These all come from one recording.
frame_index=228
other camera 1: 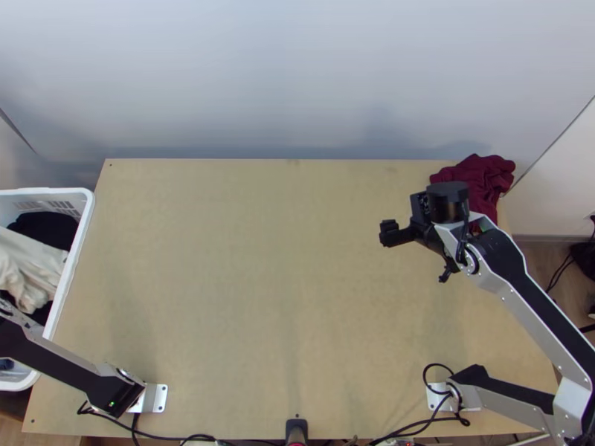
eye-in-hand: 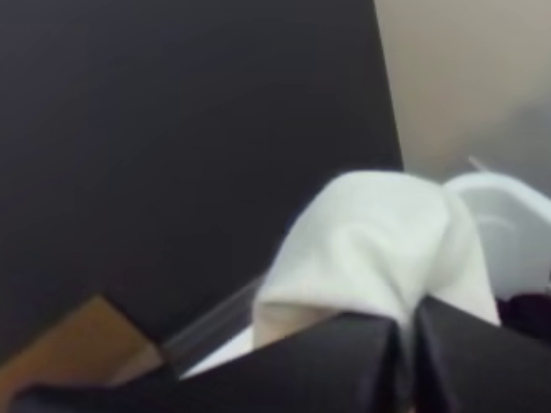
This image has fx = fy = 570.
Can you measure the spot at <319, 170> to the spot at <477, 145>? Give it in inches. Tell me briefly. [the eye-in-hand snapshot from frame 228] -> 15.7 in or so.
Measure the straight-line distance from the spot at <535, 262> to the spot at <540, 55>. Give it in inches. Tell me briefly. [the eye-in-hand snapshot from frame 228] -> Estimated: 14.9 in.
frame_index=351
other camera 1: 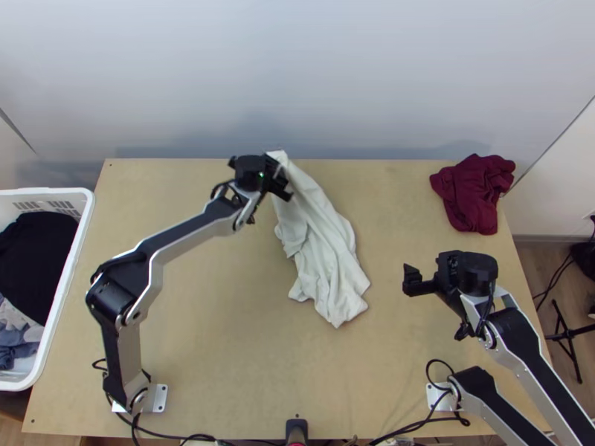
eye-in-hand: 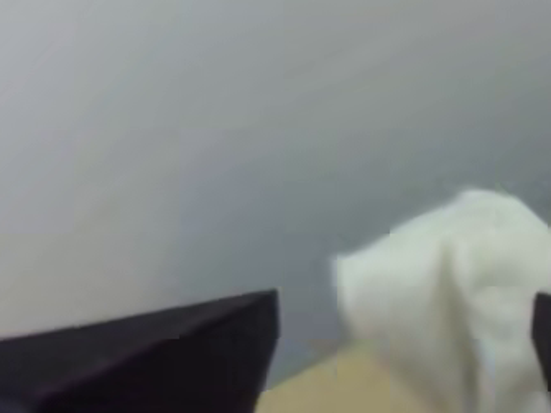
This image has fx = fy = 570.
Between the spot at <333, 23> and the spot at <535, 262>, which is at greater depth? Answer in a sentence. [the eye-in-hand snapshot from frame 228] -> The spot at <333, 23> sits farther back.
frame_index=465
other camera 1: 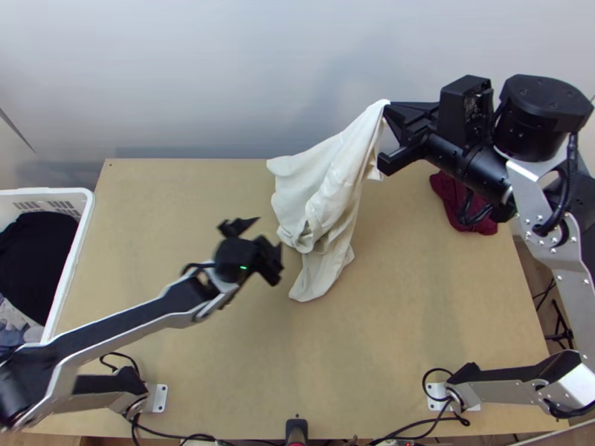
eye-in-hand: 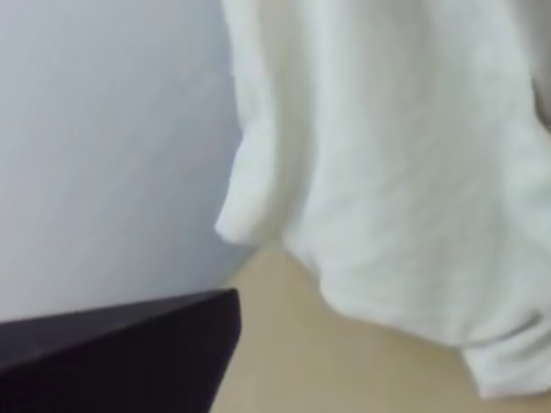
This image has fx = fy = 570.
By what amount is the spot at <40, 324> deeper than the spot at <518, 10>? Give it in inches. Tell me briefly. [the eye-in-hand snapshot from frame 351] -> by 2.5 in
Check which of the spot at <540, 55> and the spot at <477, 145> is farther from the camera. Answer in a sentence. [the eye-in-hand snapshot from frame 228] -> The more distant is the spot at <477, 145>.
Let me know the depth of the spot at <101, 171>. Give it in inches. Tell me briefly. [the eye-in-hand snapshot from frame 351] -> 14.5 in, roughly.
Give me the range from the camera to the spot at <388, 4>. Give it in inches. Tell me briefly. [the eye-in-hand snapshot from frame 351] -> 13.5 in or so.
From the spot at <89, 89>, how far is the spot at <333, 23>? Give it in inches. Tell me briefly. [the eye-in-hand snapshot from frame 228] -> About 18.7 in apart.
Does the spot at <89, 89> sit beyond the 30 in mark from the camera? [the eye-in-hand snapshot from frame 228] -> Yes.
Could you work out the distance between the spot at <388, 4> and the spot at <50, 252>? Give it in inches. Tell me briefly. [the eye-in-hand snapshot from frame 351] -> Just about 11.5 in.
